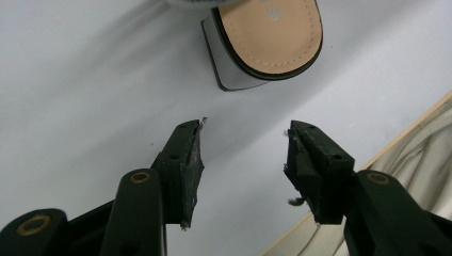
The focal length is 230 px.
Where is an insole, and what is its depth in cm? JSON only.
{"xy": [272, 27], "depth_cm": 12.4}
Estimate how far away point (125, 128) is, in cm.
15.4
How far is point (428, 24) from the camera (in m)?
0.186
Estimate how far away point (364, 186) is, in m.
0.066
